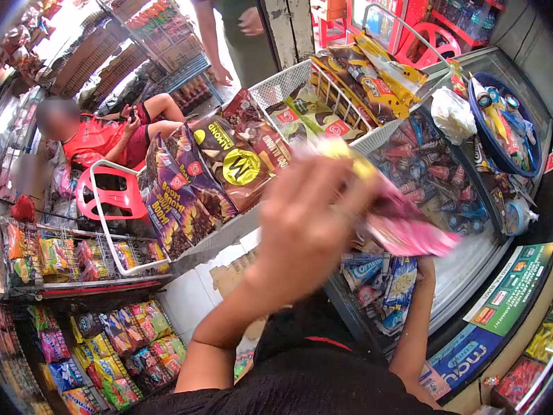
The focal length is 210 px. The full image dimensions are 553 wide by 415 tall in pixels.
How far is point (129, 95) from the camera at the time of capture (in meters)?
1.329

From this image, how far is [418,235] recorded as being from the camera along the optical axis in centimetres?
12.6

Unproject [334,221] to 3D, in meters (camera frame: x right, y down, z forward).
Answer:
(0.037, 0.009, 0.134)

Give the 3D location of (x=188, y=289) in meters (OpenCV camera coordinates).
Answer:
(-0.652, 0.602, 1.399)

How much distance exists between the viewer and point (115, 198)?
1077 mm

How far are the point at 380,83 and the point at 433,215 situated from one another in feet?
2.060

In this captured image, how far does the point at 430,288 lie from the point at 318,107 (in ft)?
1.406

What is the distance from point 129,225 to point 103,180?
385 millimetres

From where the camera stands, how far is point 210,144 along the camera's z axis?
288 mm

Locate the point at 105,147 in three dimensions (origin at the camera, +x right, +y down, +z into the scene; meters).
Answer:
(-1.103, -0.390, 1.003)

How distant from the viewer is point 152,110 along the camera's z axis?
1197 mm

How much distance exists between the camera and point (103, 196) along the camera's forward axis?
39.16 inches

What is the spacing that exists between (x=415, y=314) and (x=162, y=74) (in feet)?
6.897

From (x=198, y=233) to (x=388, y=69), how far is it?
37.2 cm

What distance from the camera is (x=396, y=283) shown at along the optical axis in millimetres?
335

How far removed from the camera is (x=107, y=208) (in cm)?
120.7

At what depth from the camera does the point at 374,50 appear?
248mm
